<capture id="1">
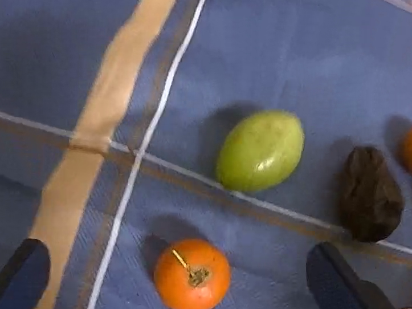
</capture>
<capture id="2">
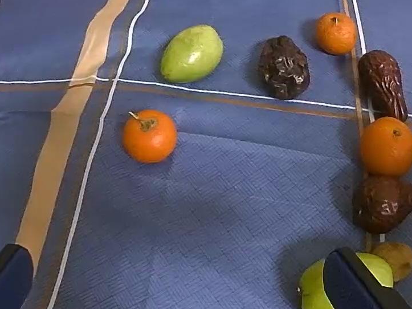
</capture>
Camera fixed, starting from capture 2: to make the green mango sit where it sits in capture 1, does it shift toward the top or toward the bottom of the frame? toward the bottom
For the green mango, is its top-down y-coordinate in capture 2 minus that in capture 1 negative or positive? negative
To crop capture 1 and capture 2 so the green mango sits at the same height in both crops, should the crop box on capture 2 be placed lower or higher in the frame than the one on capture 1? higher
